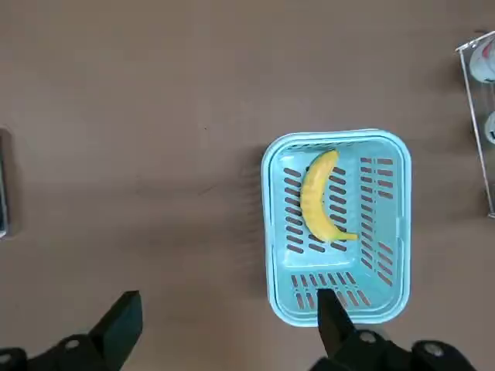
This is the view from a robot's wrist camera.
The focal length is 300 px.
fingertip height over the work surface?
39.4cm
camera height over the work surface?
54.1cm
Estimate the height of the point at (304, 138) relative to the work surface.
15.0cm
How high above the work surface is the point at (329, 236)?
2.1cm
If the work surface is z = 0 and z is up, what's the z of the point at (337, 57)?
0.0cm
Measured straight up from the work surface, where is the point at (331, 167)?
1.9cm
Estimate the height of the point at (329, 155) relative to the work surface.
2.2cm
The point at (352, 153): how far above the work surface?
1.7cm
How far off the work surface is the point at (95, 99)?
0.0cm
